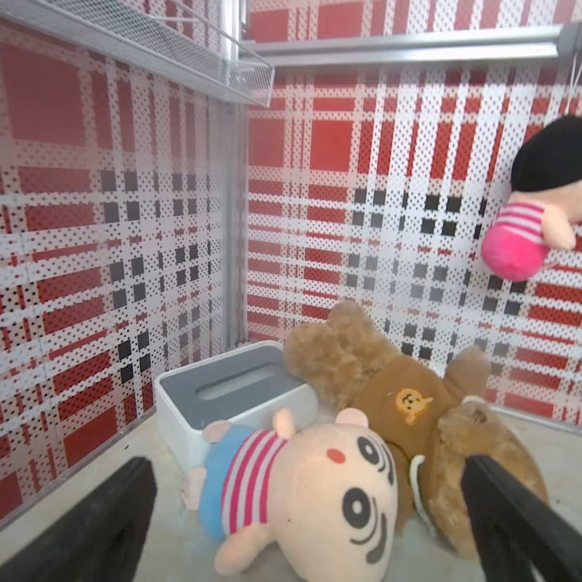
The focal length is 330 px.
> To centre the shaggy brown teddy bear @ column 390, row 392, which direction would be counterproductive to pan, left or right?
Left.
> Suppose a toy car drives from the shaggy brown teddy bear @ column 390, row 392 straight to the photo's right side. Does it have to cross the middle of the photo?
No.
